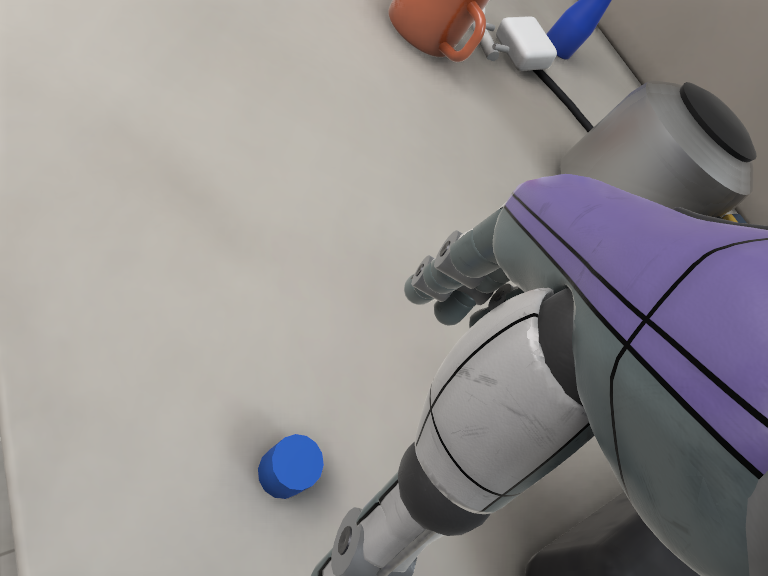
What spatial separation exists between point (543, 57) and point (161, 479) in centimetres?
64.4

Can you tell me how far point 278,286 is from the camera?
1.015ft

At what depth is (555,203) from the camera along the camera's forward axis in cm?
10.8

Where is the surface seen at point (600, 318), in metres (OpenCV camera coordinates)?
(0.032, 0.004, 0.074)

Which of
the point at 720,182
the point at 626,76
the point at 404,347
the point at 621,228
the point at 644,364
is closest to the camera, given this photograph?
the point at 644,364

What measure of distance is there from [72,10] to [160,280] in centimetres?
21.3

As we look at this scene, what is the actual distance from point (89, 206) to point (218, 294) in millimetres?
83

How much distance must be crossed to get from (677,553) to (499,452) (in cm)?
3.2

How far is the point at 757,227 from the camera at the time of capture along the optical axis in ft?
0.254

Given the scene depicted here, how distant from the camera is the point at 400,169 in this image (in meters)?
0.430

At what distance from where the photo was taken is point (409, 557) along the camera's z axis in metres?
0.121

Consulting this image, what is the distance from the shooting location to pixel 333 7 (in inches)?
20.10

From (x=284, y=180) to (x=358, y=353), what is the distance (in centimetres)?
13.6

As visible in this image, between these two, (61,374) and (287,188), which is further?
(287,188)

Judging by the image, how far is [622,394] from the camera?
0.066 meters

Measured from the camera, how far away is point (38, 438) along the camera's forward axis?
212mm

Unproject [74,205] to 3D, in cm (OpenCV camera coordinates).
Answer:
(-16.7, -4.5, 27.1)

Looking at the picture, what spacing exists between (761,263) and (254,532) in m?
0.235

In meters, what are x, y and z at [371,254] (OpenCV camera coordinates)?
(-0.009, -0.024, 0.362)

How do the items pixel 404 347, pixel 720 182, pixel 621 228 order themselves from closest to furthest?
1. pixel 621 228
2. pixel 404 347
3. pixel 720 182

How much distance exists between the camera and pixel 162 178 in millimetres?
307

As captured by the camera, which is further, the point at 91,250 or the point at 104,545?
the point at 91,250

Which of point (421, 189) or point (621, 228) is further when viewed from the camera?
point (421, 189)
